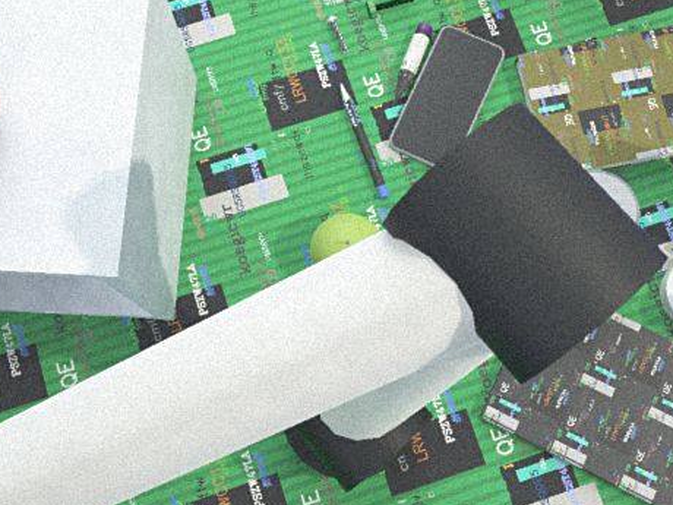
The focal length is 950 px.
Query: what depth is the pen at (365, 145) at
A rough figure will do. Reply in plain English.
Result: The pen at (365, 145) appears at a camera distance of 93 cm.
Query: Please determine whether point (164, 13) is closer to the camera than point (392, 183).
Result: Yes.
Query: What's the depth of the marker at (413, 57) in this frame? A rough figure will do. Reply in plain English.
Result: In this image, the depth of the marker at (413, 57) is roughly 95 cm.
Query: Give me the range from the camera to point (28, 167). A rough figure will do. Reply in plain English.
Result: Looking through the camera, point (28, 167) is about 69 cm away.
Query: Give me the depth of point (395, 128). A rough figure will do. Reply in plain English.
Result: The camera depth at point (395, 128) is 94 cm.
